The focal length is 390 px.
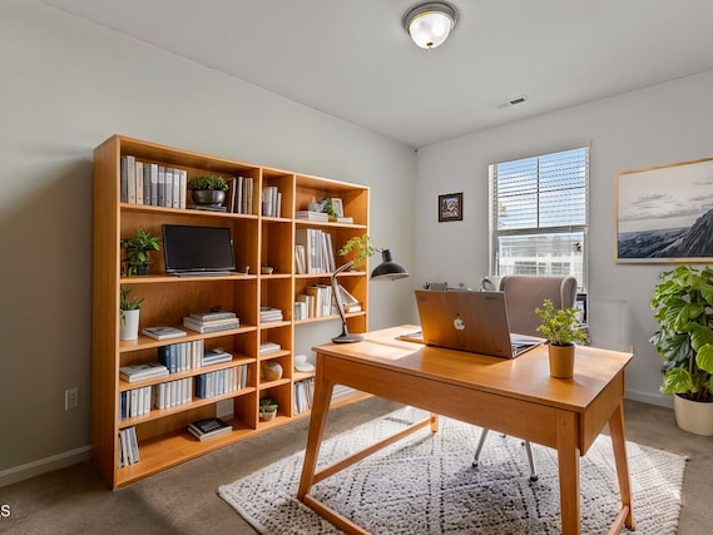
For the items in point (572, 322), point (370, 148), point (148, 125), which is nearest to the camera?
point (572, 322)

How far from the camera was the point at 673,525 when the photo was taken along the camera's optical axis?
1642mm

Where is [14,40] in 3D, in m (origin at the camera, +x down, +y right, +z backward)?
(-1.16, -1.75, -2.08)

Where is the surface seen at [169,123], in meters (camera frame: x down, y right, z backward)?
(-0.94, -1.22, -2.62)

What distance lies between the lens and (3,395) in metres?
2.08

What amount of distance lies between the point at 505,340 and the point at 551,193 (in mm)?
2553

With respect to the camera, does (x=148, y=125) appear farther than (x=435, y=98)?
No

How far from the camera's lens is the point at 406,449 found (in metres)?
2.38

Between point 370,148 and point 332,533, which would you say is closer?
point 332,533

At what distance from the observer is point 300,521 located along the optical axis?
1730mm

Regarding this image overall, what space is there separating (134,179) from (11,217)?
2.00 ft

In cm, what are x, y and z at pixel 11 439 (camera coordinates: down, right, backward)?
(89, -178, -210)

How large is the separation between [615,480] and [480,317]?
1283mm

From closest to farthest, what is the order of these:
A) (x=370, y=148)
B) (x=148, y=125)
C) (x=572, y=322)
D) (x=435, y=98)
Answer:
(x=572, y=322) < (x=148, y=125) < (x=435, y=98) < (x=370, y=148)

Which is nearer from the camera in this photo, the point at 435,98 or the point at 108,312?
the point at 108,312

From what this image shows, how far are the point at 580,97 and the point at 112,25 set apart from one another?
11.0 ft

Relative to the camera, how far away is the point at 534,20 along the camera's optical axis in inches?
85.7

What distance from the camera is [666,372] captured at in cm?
259

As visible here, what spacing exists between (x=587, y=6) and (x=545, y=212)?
6.16 ft

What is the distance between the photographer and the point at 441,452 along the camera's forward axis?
233cm

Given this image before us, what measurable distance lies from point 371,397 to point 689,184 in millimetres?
2947

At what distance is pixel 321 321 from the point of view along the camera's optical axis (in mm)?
3469

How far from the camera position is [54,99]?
2.20 metres
